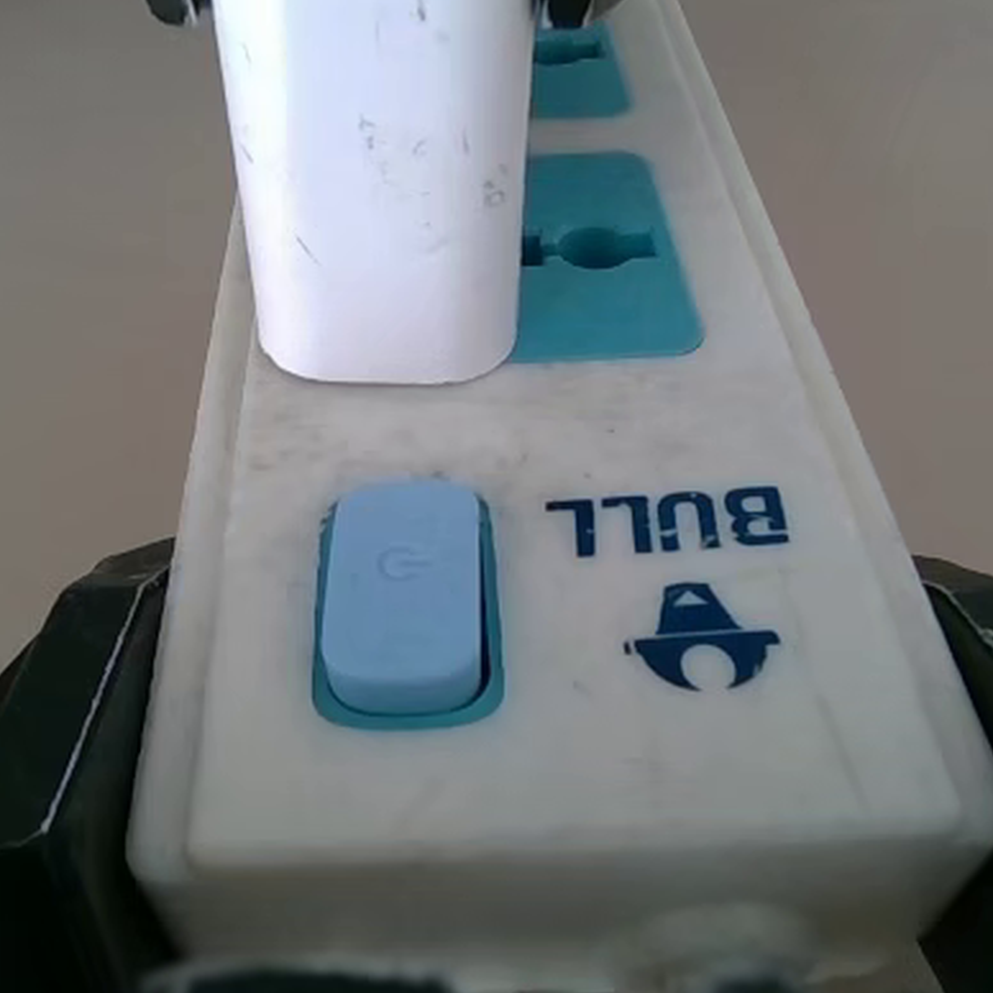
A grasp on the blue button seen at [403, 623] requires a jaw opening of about 10 millimetres.
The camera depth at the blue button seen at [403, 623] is 67 millimetres.
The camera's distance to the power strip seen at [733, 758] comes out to 64 millimetres.
